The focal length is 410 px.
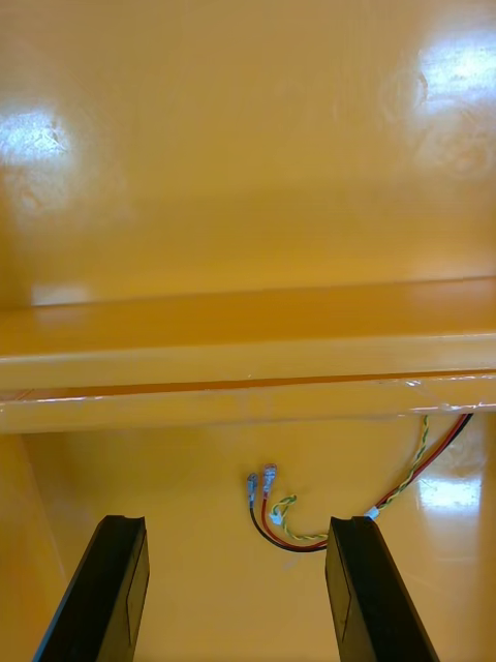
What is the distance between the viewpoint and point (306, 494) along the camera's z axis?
244mm

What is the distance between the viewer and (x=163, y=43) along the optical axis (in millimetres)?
178

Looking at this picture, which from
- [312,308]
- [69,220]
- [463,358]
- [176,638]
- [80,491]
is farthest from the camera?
[176,638]

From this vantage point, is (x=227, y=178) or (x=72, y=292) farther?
(x=72, y=292)

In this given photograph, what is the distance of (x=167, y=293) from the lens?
0.699ft

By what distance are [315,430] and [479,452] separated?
93mm

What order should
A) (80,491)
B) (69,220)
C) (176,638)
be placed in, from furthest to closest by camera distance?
(176,638) → (80,491) → (69,220)

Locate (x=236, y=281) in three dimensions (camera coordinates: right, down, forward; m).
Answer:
(-0.002, -0.025, 0.209)

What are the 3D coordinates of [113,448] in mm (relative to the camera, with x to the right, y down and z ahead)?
(-75, 70, 243)

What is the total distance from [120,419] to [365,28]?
191 mm

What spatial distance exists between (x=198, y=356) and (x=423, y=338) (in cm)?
8.0

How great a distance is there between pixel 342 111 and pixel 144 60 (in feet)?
0.301

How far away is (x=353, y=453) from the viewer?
23.4 cm

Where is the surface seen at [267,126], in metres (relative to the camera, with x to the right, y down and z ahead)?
(0.013, -0.093, 0.185)

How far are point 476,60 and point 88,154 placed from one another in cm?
17.8

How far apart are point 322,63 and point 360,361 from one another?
5.16 inches

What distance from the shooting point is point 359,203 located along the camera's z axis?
0.193 meters

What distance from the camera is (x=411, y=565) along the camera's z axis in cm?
25.5

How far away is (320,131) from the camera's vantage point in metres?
0.184

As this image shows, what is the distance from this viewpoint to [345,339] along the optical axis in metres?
0.144

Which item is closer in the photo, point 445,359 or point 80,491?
point 445,359

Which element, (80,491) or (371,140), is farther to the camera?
(80,491)

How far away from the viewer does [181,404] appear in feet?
0.507
